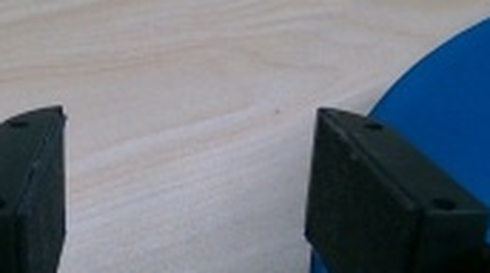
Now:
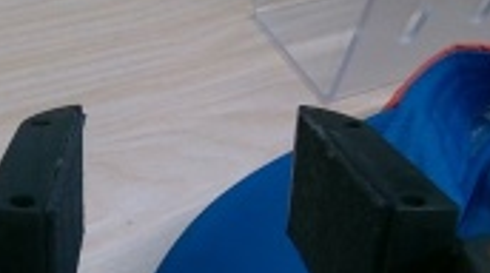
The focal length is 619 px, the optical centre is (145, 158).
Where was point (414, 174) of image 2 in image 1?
on the gripper
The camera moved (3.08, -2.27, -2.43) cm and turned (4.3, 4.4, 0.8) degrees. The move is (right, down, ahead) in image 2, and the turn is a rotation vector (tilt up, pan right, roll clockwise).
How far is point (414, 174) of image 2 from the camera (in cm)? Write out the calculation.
Match in image 1: it moves with the camera, so can't triangulate
Estimated depth ≈ 8.4 cm
